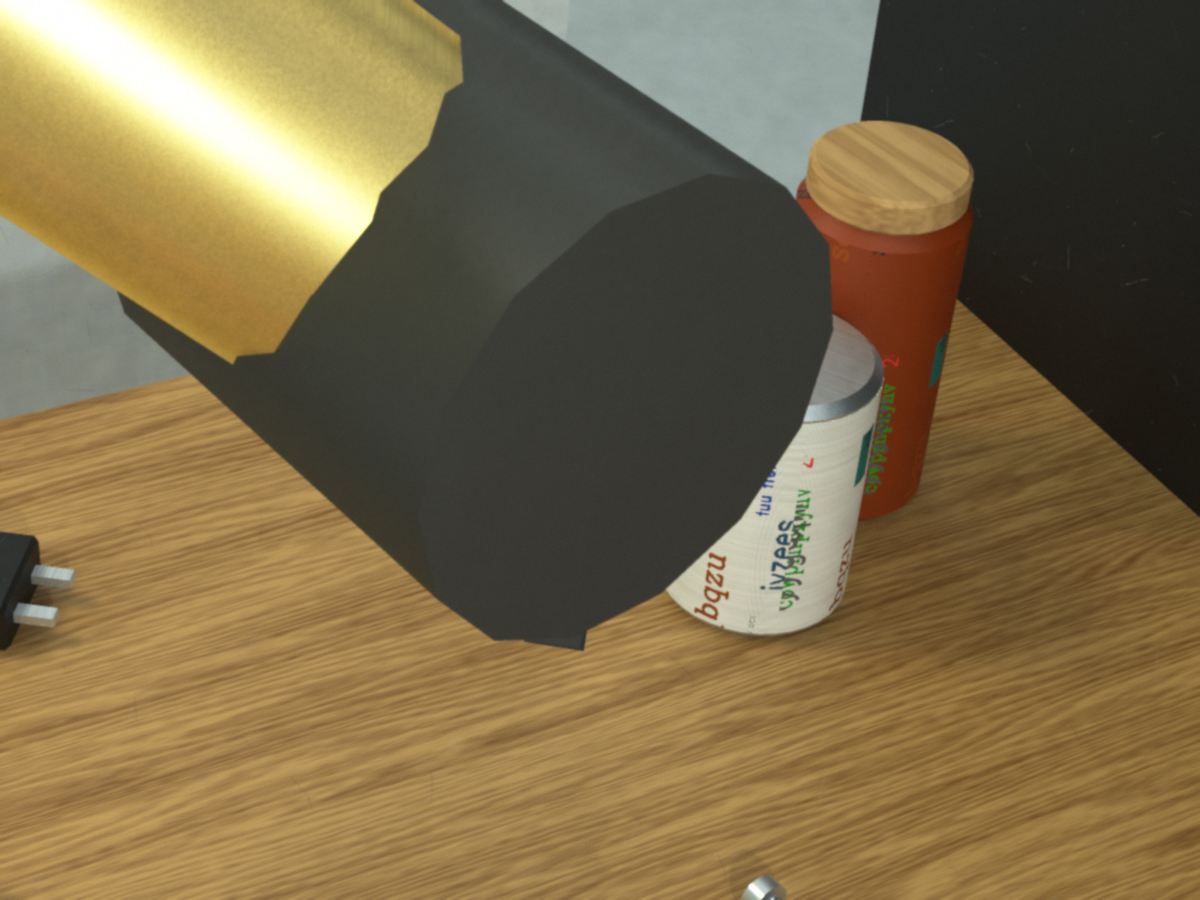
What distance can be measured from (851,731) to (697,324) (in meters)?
0.545

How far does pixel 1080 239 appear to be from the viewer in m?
1.035

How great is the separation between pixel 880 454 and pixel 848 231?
0.102 metres

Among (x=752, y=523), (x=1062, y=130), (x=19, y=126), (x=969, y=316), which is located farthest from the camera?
(x=969, y=316)

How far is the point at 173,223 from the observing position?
0.350 meters

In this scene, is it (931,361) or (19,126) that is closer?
(19,126)

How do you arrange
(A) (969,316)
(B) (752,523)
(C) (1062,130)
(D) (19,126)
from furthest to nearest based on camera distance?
(A) (969,316)
(C) (1062,130)
(B) (752,523)
(D) (19,126)

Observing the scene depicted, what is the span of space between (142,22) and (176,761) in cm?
55.1

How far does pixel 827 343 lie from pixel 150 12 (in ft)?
0.399

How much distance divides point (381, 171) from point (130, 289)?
0.145ft

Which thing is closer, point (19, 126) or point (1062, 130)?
point (19, 126)

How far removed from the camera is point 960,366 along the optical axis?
1083 mm

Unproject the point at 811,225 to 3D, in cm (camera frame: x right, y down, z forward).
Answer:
(3.2, -3.4, 37.2)

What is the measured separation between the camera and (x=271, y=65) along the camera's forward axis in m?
0.345

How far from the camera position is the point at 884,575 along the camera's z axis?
0.964 meters

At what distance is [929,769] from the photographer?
2.885 ft

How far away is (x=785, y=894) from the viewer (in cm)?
81.5

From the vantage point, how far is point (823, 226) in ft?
2.991

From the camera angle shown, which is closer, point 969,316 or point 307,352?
point 307,352

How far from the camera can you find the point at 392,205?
1.156 feet

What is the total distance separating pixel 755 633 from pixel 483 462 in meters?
0.582

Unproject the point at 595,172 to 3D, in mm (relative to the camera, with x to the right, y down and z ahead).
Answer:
(-1, -40, 347)

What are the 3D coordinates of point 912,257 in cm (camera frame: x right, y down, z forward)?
(11.6, -7.2, 90.5)
